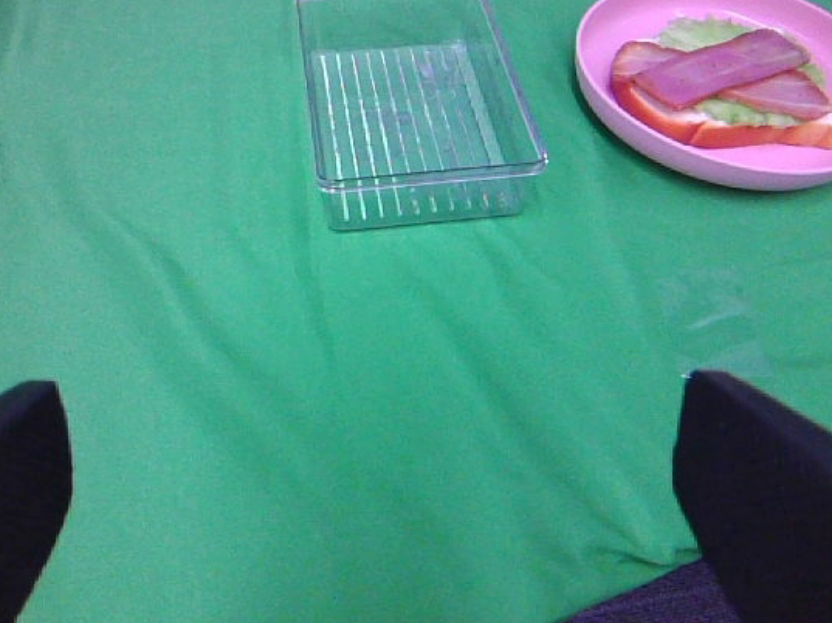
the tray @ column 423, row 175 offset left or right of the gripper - 3.3 cm right
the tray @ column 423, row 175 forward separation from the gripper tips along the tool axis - 30.8 cm
